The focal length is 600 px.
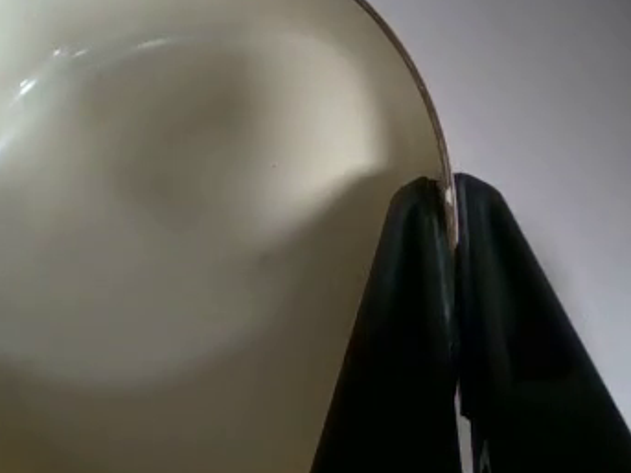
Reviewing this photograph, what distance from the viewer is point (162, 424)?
168mm

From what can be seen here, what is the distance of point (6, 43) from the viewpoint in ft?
0.565

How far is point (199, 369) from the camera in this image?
0.170 m

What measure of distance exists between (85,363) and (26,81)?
80 millimetres

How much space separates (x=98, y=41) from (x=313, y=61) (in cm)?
6.3

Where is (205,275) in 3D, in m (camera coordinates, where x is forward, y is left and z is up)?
(0.173, 0.029, -0.010)

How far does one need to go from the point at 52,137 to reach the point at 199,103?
44 mm

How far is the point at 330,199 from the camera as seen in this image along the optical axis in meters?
0.161

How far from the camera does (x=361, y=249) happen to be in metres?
0.157

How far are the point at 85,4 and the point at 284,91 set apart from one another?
0.191ft

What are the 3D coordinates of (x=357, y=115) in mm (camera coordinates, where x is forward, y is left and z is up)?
(153, -11, 31)

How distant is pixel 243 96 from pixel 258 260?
45 mm

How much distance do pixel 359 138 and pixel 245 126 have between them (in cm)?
3.4

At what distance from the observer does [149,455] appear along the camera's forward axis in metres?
0.166

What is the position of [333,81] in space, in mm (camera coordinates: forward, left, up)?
(155, -5, 40)

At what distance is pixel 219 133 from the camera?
0.566ft

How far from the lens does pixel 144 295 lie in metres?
0.176

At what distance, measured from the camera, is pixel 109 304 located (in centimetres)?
17.8
